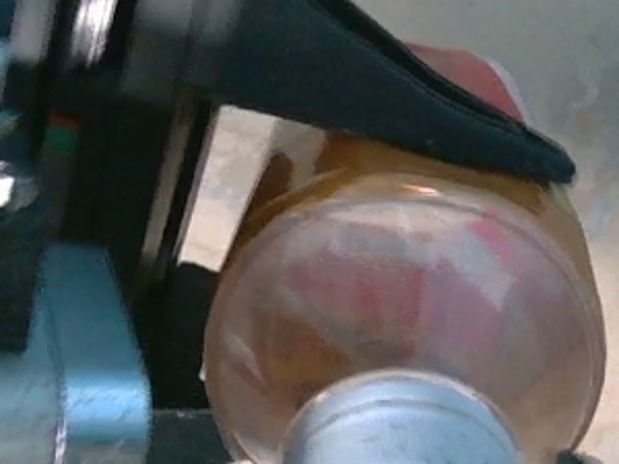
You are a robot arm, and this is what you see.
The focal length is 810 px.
the point at (x=469, y=275) observed depth: 119 millimetres.
the point at (x=159, y=139) to the amber bottle located at (x=407, y=293) straight line: 46 millimetres.
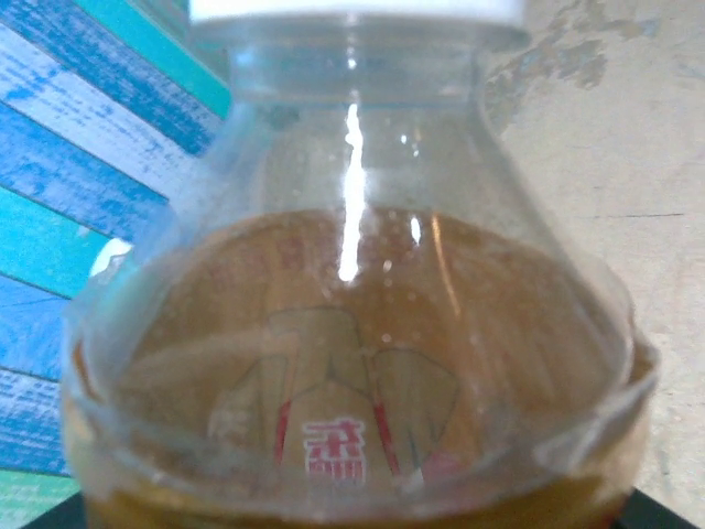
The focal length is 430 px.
the point at (x=106, y=105) observed depth: 605 millimetres.
the point at (x=668, y=209) to the point at (x=39, y=284) straight line: 627 millimetres.
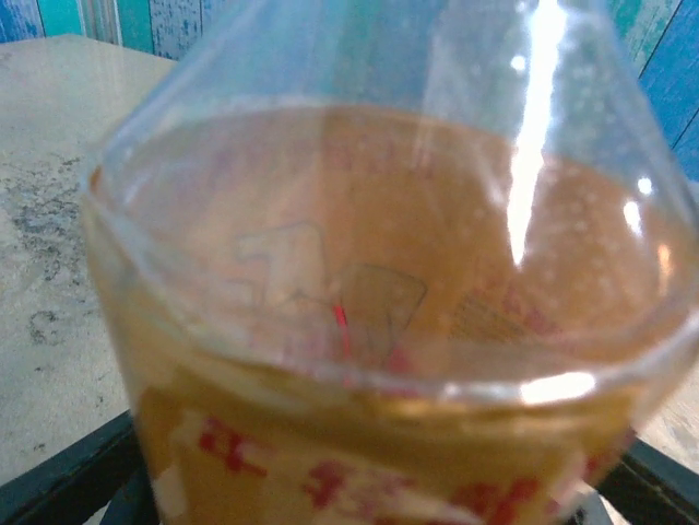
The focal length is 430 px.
the point at (x=639, y=48) observed depth: 488 millimetres.
the point at (x=20, y=468) to the point at (x=103, y=371) straight line: 44 millimetres.
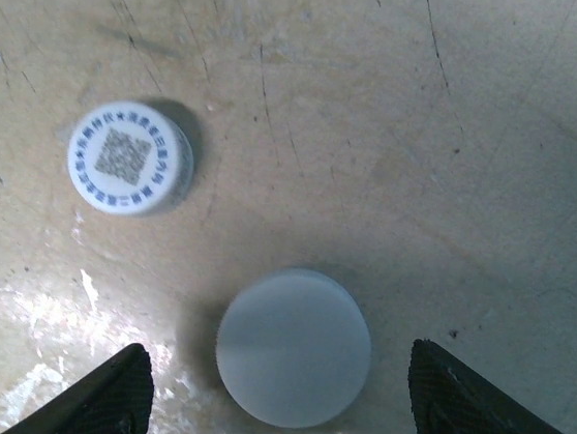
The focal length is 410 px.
the table located at (x=441, y=137) observed depth: 113 millimetres.
the point at (x=213, y=229) to the point at (x=169, y=22) straight line: 59 millimetres.
